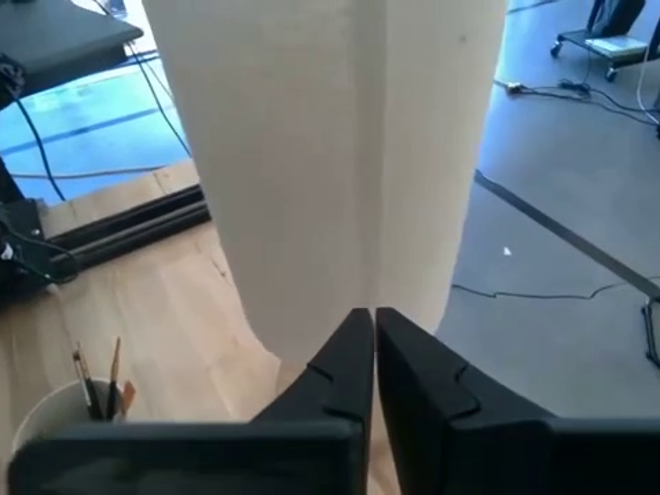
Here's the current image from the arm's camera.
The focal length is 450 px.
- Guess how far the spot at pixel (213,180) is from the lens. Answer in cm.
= 21.0
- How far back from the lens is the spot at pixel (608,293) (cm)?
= 164.3
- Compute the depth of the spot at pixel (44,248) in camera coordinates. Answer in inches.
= 23.9
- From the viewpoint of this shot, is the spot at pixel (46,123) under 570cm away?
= yes
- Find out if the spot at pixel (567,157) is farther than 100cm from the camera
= yes
